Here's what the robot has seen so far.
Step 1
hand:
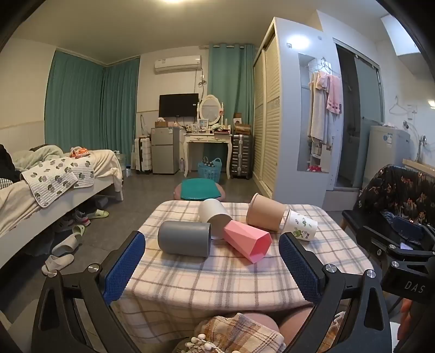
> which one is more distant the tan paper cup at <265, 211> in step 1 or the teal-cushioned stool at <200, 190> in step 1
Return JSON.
{"estimate": "teal-cushioned stool"}
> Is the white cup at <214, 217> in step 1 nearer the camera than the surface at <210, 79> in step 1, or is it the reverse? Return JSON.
{"estimate": "white cup at <214, 217> in step 1"}
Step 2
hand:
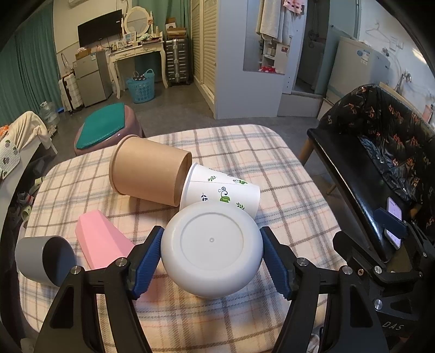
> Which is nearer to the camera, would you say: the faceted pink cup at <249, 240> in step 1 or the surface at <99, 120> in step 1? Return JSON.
{"estimate": "faceted pink cup at <249, 240> in step 1"}
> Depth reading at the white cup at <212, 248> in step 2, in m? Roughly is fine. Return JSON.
{"estimate_m": 0.09}
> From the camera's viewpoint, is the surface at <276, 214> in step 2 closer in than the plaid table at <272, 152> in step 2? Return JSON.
{"estimate": true}
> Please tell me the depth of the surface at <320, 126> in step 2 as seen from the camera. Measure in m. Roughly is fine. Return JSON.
{"estimate_m": 0.66}
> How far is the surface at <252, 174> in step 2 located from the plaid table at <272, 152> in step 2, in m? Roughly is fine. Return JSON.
{"estimate_m": 0.08}
